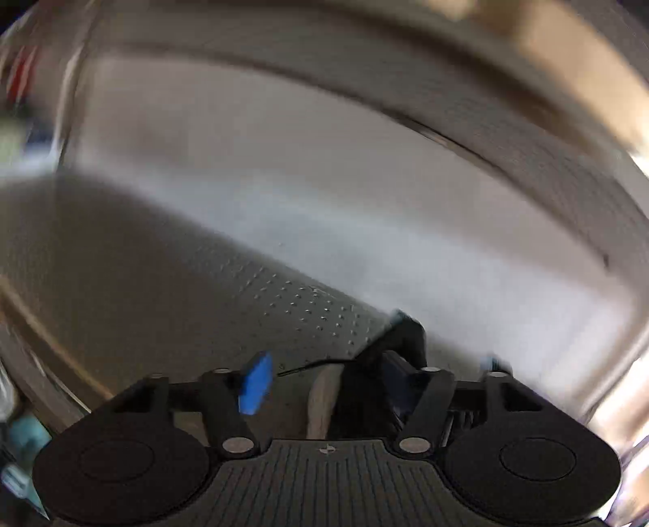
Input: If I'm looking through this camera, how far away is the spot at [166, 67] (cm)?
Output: 33.2
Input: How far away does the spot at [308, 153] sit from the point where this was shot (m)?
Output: 0.371
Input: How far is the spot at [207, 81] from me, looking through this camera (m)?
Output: 0.340
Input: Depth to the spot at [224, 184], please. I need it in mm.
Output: 406
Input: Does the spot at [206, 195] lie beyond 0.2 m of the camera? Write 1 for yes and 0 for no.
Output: 1
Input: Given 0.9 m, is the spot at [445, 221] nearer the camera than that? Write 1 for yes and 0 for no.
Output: 1
